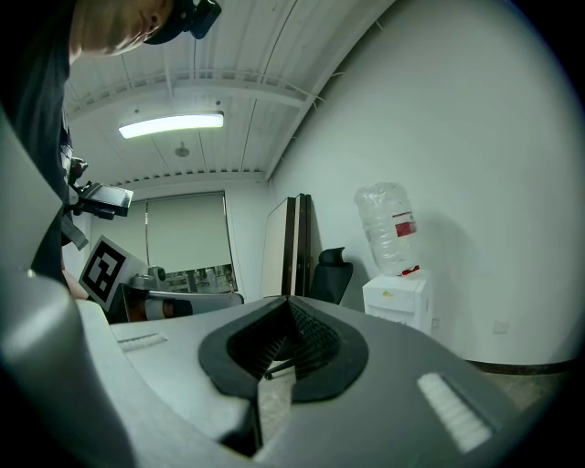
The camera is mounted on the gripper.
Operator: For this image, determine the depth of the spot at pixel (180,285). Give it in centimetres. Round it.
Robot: 206 centimetres.
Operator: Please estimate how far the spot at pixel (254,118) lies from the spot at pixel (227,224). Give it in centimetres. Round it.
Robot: 184 centimetres.
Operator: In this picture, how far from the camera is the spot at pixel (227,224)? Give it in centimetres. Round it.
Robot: 250 centimetres.
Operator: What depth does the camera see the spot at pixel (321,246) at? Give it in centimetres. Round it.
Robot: 164 centimetres.
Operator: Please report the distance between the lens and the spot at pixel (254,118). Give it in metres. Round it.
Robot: 1.52 metres.
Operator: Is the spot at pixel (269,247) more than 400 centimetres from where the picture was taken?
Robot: No.
